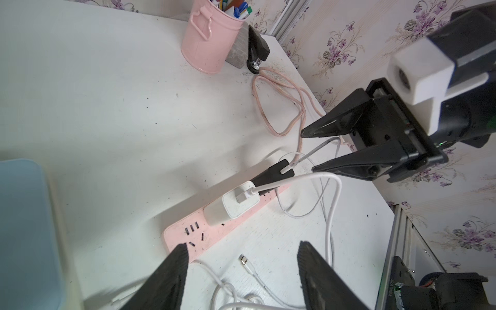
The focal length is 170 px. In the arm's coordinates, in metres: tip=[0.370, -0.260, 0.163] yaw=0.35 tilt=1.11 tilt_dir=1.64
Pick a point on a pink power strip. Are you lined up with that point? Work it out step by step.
Pink power strip: at (190, 230)
Where the gripper would land if lowered straight down: (182, 262)
Error right in the picture ≈ -0.003 m
Error up in the picture ≈ 0.028 m
Picture right, in the arm's axes = (cos(yaw), sin(yaw)) = (cos(0.35), sin(0.35)) = (0.939, 0.343)
Picture up, in the arm's axes = (-sin(yaw), cos(yaw)) = (-0.343, 0.939)
Move = error right × picture right + error up × picture up = -0.003 × (0.939, 0.343) + 0.028 × (-0.343, 0.939) = (-0.012, 0.025) m
Target = tip + move = (0.370, -0.260) + (-0.012, 0.025) = (0.358, -0.235) m
Length of the move = √((-0.012)² + 0.025²) = 0.028 m
Lined up (within 0.02 m)? 0.028 ≥ 0.02, so no
